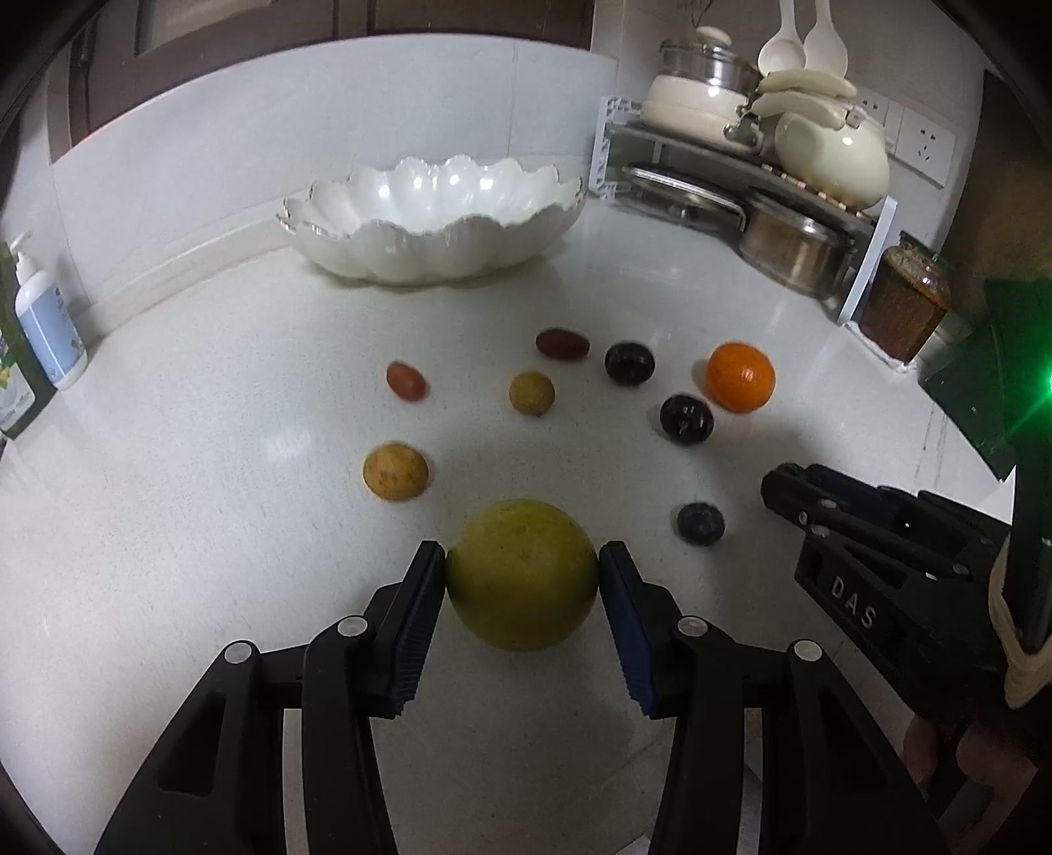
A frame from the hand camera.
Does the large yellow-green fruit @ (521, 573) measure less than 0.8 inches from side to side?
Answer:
nope
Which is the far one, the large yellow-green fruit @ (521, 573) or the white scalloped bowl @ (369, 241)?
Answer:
the white scalloped bowl
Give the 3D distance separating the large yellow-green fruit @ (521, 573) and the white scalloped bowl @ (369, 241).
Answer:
9.1 inches
